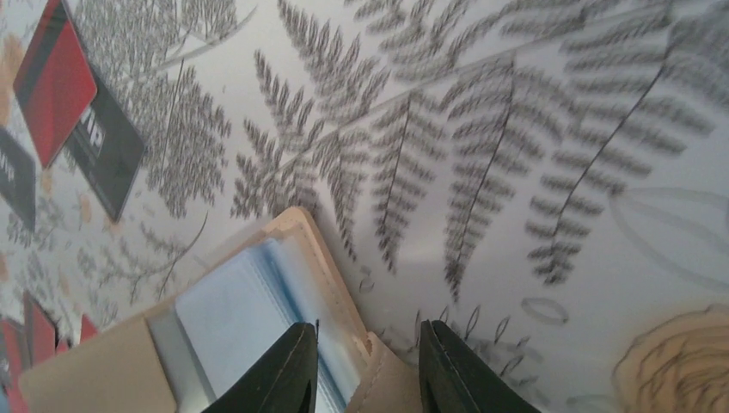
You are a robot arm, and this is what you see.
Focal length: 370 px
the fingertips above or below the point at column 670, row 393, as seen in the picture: Above
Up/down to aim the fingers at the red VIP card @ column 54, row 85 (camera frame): Up
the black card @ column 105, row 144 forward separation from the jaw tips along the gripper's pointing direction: 3.6 in
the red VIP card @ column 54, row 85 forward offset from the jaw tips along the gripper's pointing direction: 4.6 in
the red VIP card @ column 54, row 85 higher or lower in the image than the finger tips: Higher
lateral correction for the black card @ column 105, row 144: Left
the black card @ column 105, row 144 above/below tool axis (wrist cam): Up by 1.0 in
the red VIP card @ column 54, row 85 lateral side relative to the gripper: Left
